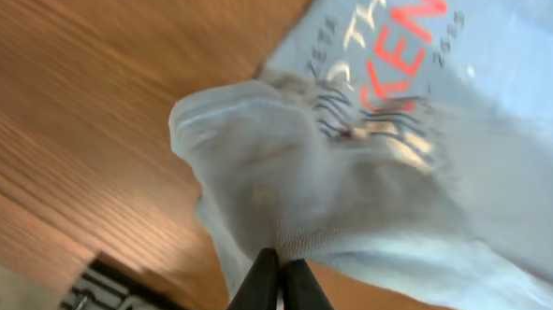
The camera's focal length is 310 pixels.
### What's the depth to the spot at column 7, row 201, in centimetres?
about 31.4 centimetres

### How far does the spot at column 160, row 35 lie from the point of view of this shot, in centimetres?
about 30.2 centimetres

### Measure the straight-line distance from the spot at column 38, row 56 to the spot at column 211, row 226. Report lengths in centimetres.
about 23.8 centimetres

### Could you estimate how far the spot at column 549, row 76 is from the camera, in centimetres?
about 34.0 centimetres

